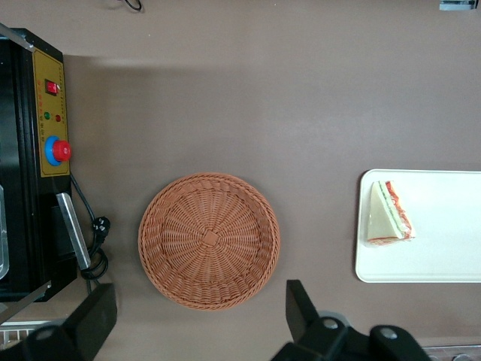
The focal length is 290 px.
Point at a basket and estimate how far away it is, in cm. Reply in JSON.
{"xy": [209, 238], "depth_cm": 64.4}
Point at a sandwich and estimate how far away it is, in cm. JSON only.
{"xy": [389, 226], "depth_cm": 59.1}
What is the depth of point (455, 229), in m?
0.683
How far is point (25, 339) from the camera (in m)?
0.098
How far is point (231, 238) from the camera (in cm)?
64.7
